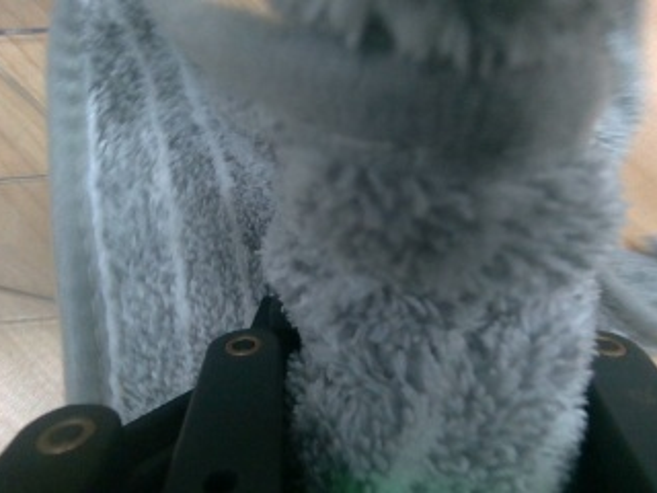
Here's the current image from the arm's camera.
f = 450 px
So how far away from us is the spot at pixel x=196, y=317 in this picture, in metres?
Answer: 0.118 m
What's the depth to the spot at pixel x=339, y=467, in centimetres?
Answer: 6.3 cm
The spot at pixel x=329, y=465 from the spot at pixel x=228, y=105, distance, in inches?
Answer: 4.5 in
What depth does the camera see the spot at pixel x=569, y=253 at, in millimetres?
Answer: 68 mm
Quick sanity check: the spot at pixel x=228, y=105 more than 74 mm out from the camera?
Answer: yes
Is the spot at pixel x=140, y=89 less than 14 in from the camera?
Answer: yes
